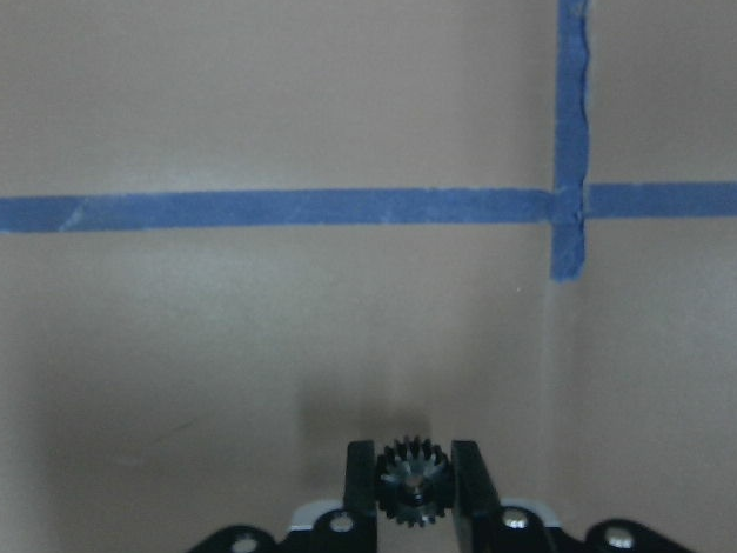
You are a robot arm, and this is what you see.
- Guess how far pixel (577,305) is from the lens. In centimetres, please.
- Approximately 16.0 centimeters
- From the viewpoint of this shot, is pixel (557,185) under 8 centimeters away? Reply YES or NO.
- NO
- Give the depth of pixel (709,142) relative to the camera. In centimetres, please.
- Approximately 15.5 centimeters
- the depth at pixel (567,372)? In centimetres, please.
- Approximately 16.2 centimeters
- How far is pixel (156,285) from where the picture was taken? In centimetres, please.
- Approximately 15.6 centimeters
- Pixel (108,333) is how far from the camera? In centimetres, please.
- Approximately 15.8 centimeters
